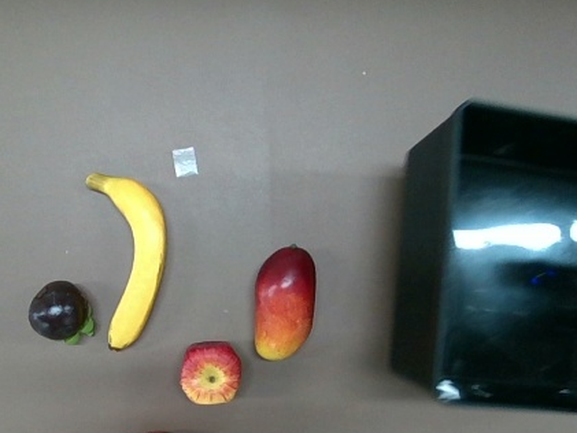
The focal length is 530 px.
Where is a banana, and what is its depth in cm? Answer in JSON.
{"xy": [136, 203], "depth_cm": 55.4}
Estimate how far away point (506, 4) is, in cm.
56.3
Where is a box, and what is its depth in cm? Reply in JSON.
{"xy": [520, 299], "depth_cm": 58.3}
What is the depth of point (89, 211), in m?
0.584
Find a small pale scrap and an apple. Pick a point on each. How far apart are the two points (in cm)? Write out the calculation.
Small pale scrap: pixel (185, 156), depth ≈ 57.9 cm
Apple: pixel (213, 365), depth ≈ 54.3 cm
Difference in the image plane ≈ 22.4 cm
Depth difference = 57.9 − 54.3 = 3.6 cm
Straight-line distance = √(difference in the image plane² + depth difference²) = √(22.4² + 3.6²) = 22.7 cm
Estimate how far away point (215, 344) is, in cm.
56.3
